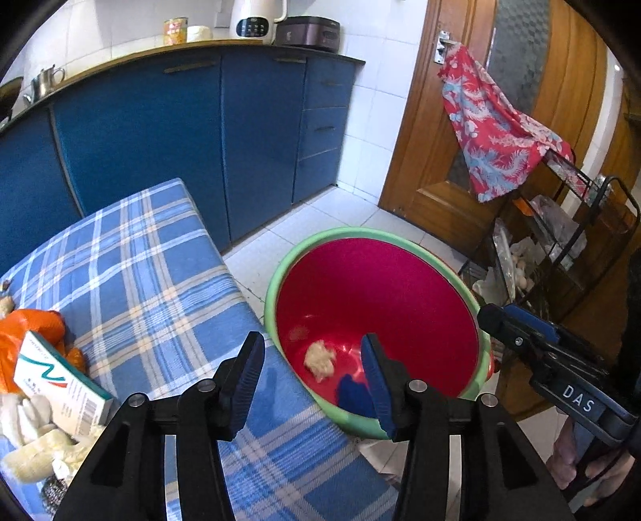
- camera to the spot at (440,254) distance pls
Reply in plain English.
- Approximately 1137mm.
- camera to the spot at (429,213) distance pls
Reply in plain English.
- Approximately 1153mm.
- camera to the spot at (313,423) distance pls
Reply in plain English.
- Approximately 145mm.
